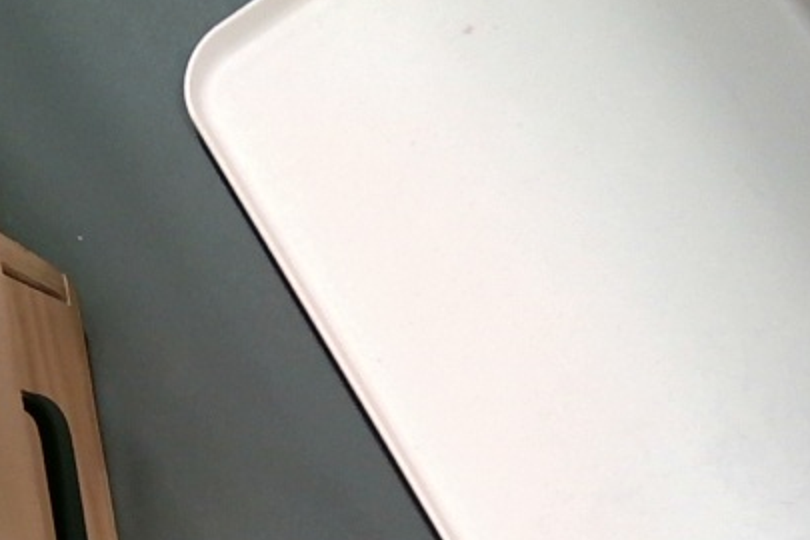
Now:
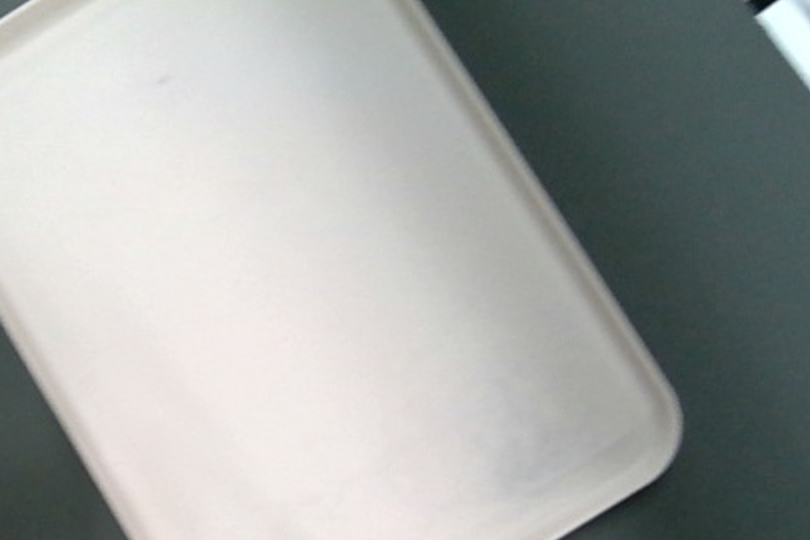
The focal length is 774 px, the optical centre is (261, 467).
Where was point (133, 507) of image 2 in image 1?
[433, 495]
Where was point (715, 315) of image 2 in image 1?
out of view
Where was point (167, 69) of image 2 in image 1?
[475, 17]
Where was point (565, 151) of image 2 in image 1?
out of view
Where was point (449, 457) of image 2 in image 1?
[795, 445]
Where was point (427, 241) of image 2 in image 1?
[776, 201]
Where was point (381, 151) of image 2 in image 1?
[723, 100]
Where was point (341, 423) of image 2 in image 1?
[669, 407]
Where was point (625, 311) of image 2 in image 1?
out of view
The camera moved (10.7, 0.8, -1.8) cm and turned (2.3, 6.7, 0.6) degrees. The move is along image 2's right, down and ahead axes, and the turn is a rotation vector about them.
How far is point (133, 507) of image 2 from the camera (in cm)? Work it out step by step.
In image 1: (433, 495)
Lens distortion: small
Corrected for the turn = (433, 495) rotated by (-2.3, -6.7, -0.6) degrees = (341, 524)
Shift in x = 341 - 133 = 208 px
Pixels from centre = 341 - 261 = 80 px
Depth = (focal length × move right - pixels from centre × move ahead) / shift = (774 × 10.7 - 80 × (-1.8)) / 208 = (8281.8 - (-144)) / 208 = 8425.8 / 208 = 40.5 cm
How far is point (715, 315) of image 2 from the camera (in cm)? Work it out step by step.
In image 1: out of view, so can't triangulate
Depth ≈ 39.2 cm
